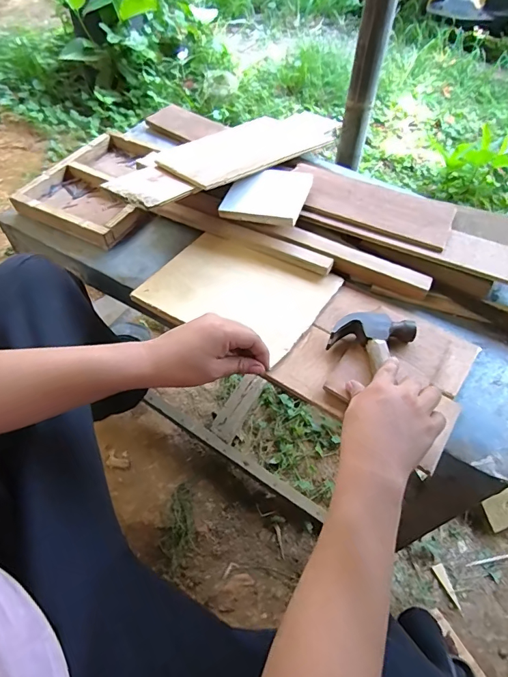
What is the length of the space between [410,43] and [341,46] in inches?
14.69

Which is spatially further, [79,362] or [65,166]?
[65,166]

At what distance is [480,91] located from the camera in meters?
2.131

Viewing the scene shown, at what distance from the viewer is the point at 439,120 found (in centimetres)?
204.4

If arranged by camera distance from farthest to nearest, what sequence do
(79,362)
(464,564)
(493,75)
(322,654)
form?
1. (493,75)
2. (464,564)
3. (79,362)
4. (322,654)

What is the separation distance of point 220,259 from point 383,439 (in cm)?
40.5

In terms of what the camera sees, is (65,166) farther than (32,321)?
Yes

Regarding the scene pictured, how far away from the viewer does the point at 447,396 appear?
0.555 metres

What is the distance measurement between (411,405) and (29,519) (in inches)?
16.68

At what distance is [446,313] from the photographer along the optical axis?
0.653 metres

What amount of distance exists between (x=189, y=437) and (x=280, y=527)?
320mm

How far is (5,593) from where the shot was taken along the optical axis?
1.187ft

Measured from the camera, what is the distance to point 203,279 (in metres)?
0.662

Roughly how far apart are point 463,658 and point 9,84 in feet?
8.518

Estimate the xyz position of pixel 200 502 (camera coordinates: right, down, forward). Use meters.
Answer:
(-0.132, 0.404, 1.013)

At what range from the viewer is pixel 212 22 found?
1.877m

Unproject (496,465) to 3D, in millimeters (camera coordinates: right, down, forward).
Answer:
(298, 156, 506)

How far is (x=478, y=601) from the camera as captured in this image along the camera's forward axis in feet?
2.890

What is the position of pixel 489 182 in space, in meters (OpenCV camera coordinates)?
(0.935, -0.618, 1.633)

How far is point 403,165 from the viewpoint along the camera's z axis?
6.250 ft

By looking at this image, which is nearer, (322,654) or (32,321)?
(322,654)

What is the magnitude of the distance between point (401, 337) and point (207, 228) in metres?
0.373

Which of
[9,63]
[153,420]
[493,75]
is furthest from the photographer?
[493,75]
